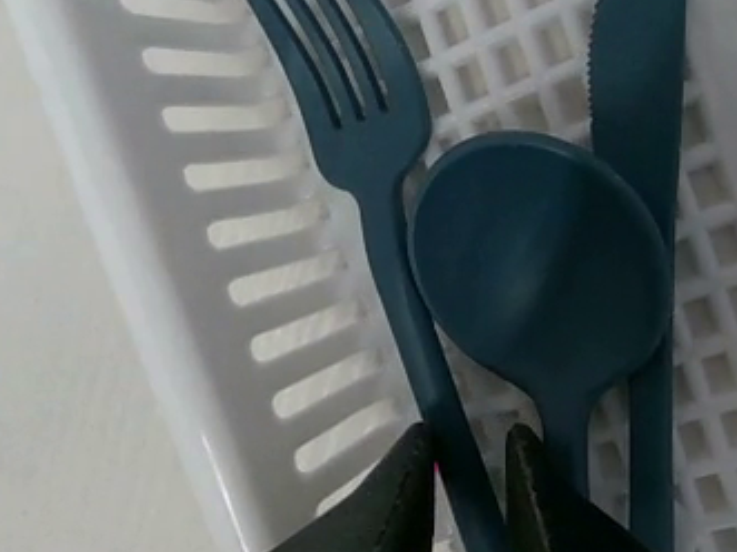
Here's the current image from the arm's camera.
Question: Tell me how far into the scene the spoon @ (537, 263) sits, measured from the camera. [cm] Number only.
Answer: 13.2

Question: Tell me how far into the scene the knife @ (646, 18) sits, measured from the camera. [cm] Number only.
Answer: 13.1

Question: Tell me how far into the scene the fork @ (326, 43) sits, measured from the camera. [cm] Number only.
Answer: 14.4

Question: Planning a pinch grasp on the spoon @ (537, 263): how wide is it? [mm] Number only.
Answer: 42

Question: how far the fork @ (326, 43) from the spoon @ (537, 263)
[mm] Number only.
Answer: 52

